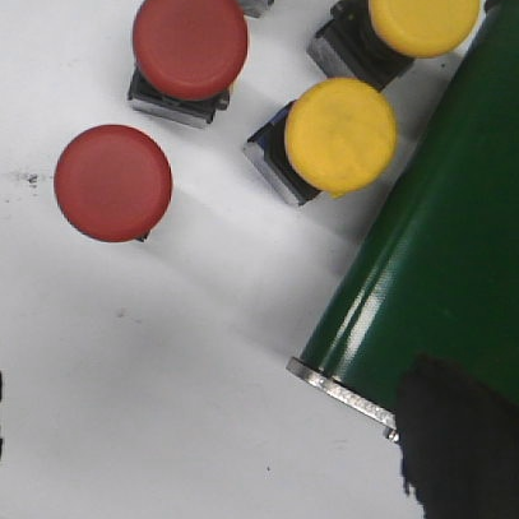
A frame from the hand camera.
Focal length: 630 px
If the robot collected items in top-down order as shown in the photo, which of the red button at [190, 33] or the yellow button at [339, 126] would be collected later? the yellow button
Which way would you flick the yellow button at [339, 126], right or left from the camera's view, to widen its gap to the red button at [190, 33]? right
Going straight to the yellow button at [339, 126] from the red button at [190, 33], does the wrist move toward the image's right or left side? right
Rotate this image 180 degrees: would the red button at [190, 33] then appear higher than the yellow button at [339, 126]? no
